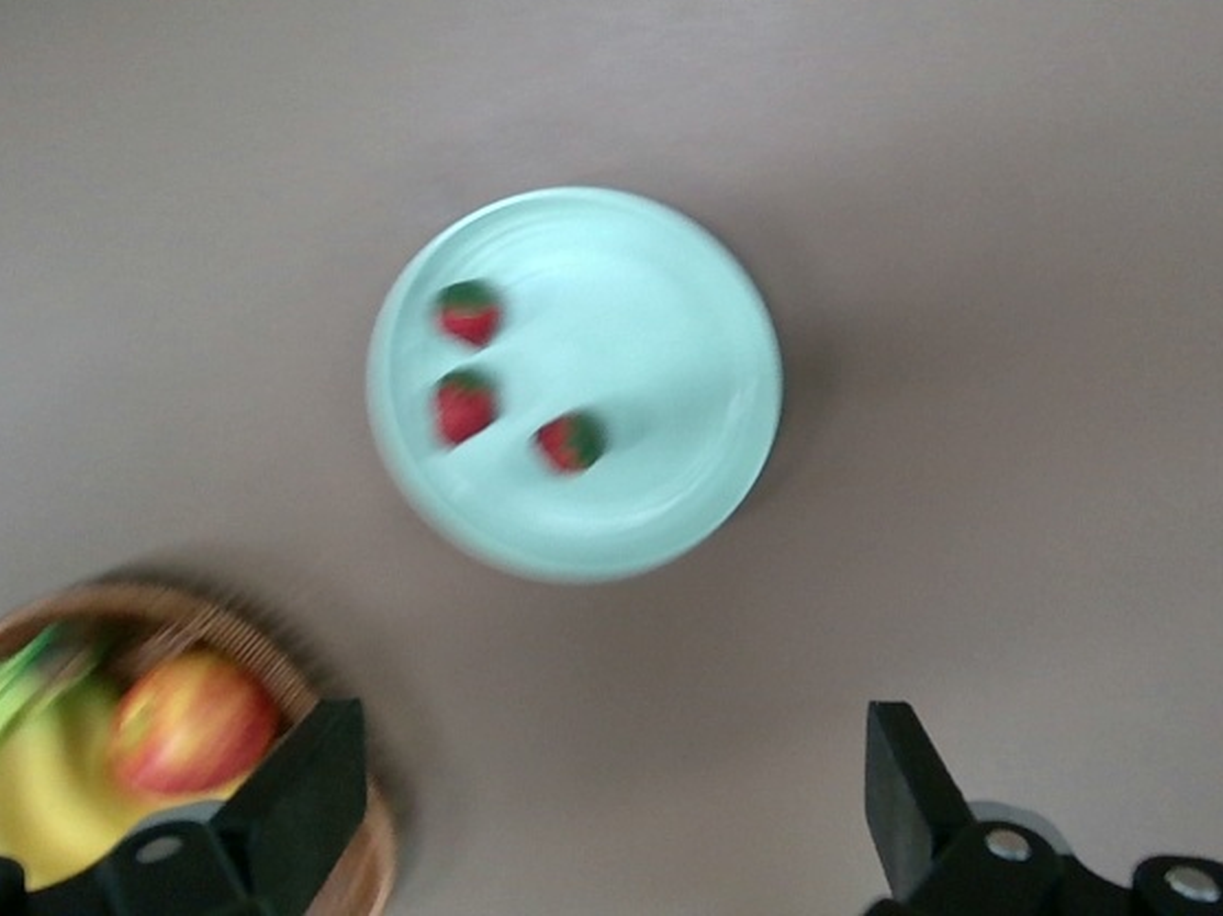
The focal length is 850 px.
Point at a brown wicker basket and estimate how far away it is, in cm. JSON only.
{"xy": [165, 618], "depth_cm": 46.0}
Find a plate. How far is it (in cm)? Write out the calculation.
Pixel: (637, 324)
Edge pixels: (369, 384), (780, 384)
Size in pixels = 780 - 369 = 411 px
Real size ≈ 20.0 cm
Distance = focal length · real size / size in pixels = 850 · 20.0 / 411 = 41.4 cm
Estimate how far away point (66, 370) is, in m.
0.444
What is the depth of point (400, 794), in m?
0.519
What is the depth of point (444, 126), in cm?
40.6
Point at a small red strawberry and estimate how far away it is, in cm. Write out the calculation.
Pixel: (468, 306)
Edge pixels: (438, 313), (499, 313)
Size in pixels = 499 - 438 = 61 px
Real size ≈ 2.9 cm
Distance = focal length · real size / size in pixels = 850 · 2.9 / 61 = 40.4 cm
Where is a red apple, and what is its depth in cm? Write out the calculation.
Pixel: (194, 723)
Edge pixels: (156, 665), (217, 787)
Size in pixels = √((217 - 156)² + (787 - 665)²) = 136 px
Real size ≈ 7.2 cm
Distance = focal length · real size / size in pixels = 850 · 7.2 / 136 = 45.0 cm
